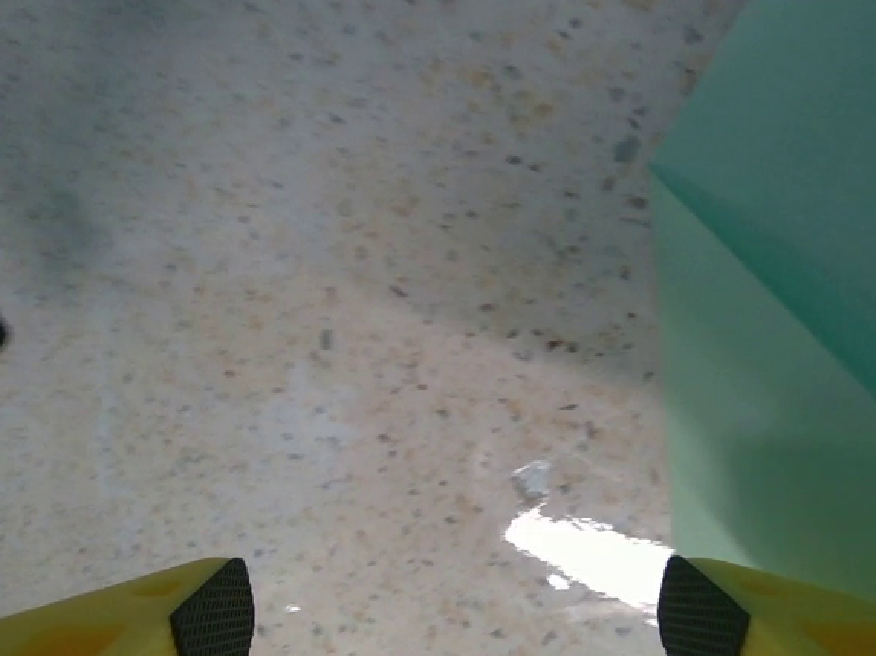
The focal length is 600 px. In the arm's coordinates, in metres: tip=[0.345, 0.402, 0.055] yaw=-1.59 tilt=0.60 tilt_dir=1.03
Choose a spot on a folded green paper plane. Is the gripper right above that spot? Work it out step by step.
Folded green paper plane: pixel (804, 300)
Going straight down, the gripper lands at: (557, 493)
Gap right in the picture ≈ 0.043 m
Gap up in the picture ≈ 0.043 m
Picture right, in the arm's axes = (cos(yaw), sin(yaw)) = (cos(-1.59), sin(-1.59)) = (-0.019, -1.000)
Picture up, in the arm's axes = (-sin(yaw), cos(yaw)) = (1.000, -0.019)
Move = gap right × picture right + gap up × picture up = 0.043 × (-0.019, -1.000) + 0.043 × (1.000, -0.019) = (0.042, -0.044) m
New position = tip + move = (0.345, 0.402) + (0.042, -0.044) = (0.387, 0.358) m
Distance to move = √(0.042² + (-0.044)²) = 0.061 m
Lined up (within 0.02 m)? 0.061 ≥ 0.02, so no
